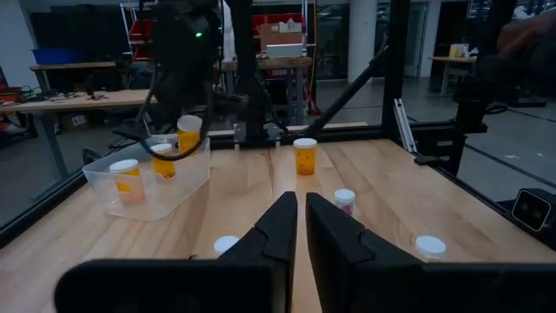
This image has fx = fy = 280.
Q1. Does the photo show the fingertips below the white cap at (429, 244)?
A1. no

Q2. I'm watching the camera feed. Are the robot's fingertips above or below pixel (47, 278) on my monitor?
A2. above

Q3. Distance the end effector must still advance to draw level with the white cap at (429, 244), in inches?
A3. 5.2 in

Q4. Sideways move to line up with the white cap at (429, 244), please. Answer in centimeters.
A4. 13.6 cm to the right

